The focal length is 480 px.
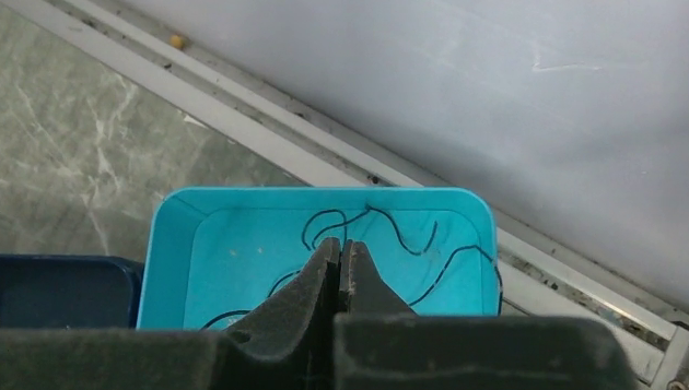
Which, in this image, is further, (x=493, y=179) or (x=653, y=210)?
(x=493, y=179)

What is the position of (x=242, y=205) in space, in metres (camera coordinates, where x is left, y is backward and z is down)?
(0.064, -0.302, 0.007)

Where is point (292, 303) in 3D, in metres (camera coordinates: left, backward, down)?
(0.010, -0.093, 0.021)

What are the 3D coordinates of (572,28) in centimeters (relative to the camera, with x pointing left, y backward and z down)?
(-7.4, -15.0, -5.4)

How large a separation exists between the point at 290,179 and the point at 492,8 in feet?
0.62

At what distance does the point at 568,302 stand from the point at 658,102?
173mm

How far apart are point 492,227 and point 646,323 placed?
14.0 cm

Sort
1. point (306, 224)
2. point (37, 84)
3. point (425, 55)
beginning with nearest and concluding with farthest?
point (425, 55) → point (306, 224) → point (37, 84)

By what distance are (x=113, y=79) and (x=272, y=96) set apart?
11.6cm

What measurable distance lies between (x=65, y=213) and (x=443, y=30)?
28.0 centimetres

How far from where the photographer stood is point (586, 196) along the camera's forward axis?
24.2cm

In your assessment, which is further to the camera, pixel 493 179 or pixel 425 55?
pixel 493 179

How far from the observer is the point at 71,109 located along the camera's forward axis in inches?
13.83

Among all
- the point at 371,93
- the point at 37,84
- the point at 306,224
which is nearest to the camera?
the point at 371,93

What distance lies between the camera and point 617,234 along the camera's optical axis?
0.26m

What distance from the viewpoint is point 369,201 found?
0.914 ft

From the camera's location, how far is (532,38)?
16.4cm

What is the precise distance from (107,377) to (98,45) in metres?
0.40

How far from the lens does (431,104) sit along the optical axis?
25.1cm

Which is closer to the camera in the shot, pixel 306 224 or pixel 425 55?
pixel 425 55

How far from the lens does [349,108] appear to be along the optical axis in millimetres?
320

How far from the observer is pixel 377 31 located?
21.6 cm

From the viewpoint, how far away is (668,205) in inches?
8.10
